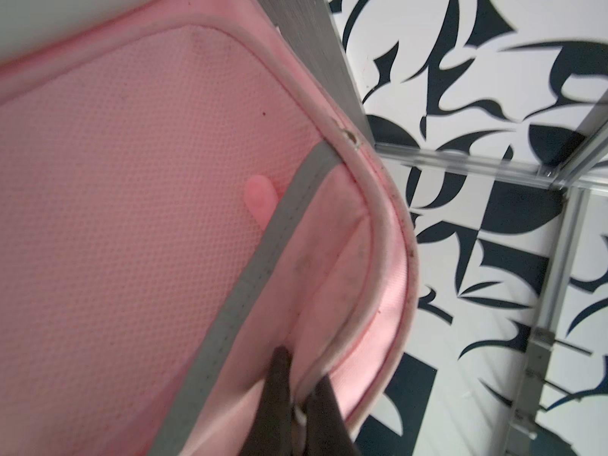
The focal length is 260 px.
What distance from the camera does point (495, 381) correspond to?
1.873ft

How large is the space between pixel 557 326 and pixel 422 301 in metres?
0.240

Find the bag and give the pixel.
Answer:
(98, 198)

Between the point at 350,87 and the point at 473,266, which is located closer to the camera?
the point at 350,87

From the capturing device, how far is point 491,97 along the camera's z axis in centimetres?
48.1

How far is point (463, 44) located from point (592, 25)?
0.141 metres

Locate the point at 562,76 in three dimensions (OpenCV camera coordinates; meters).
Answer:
(0.395, -0.218, 0.397)

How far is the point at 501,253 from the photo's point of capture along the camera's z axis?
0.616m

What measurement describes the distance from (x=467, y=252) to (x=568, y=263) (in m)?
0.174

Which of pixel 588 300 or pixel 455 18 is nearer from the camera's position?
pixel 455 18

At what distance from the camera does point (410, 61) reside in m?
0.463

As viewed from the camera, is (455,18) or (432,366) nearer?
(455,18)

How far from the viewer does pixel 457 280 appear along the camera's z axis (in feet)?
2.096

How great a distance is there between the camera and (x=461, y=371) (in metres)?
0.598

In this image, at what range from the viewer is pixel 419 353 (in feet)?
2.091

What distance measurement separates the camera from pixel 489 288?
61.0 cm

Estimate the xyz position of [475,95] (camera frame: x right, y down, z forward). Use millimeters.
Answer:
(324, -236, 488)

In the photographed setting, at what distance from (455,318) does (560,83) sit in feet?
1.531
